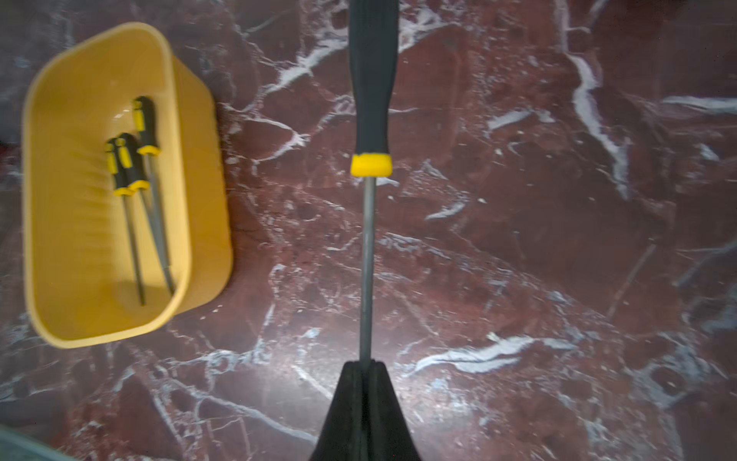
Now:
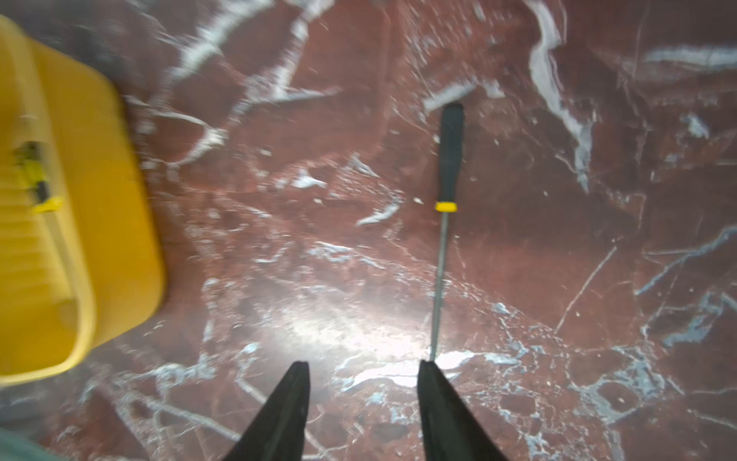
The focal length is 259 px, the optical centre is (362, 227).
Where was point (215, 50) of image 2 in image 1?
[308, 72]
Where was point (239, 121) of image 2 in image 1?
[323, 129]
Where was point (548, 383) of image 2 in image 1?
[604, 367]
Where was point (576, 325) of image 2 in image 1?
[625, 313]
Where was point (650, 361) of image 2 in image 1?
[693, 346]
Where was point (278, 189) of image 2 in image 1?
[354, 186]
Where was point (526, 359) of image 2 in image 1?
[582, 344]
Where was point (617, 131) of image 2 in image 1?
[646, 152]
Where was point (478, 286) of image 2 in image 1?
[535, 276]
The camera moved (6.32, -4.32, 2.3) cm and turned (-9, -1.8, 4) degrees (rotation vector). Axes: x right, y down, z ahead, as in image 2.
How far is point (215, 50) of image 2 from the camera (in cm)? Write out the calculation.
In image 1: (308, 72)
Lens distortion: small, but non-square pixels can throw off triangulation
Depth by eye ≈ 21.2 cm
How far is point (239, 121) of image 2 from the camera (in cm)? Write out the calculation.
In image 1: (323, 129)
Lens distortion: small, but non-square pixels can throw off triangulation
Depth by eye ≈ 21.1 cm
